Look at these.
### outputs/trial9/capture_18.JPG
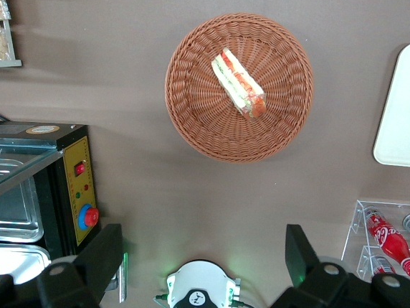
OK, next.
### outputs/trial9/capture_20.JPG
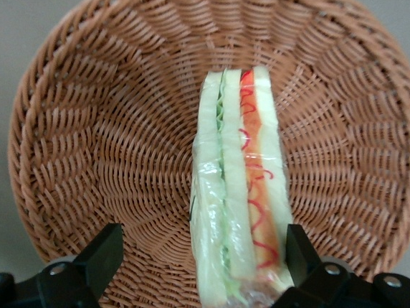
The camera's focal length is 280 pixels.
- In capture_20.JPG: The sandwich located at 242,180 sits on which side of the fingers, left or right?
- right
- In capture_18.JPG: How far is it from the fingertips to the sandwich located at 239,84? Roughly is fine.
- 14 inches
